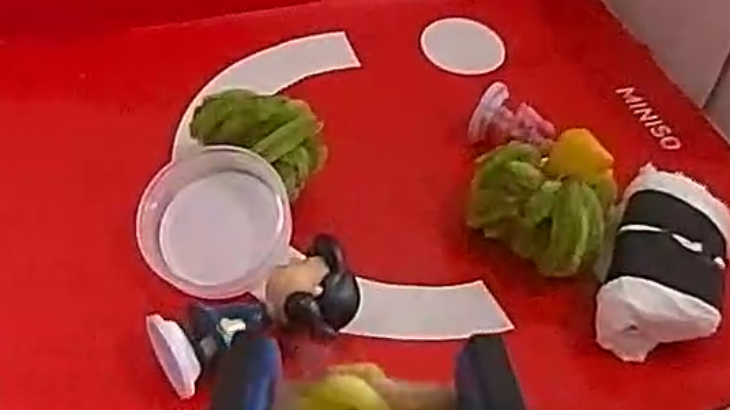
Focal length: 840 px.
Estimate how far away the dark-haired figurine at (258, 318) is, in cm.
20.1
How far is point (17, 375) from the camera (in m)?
0.187
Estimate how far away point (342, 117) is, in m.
0.278
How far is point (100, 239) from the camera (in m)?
0.224
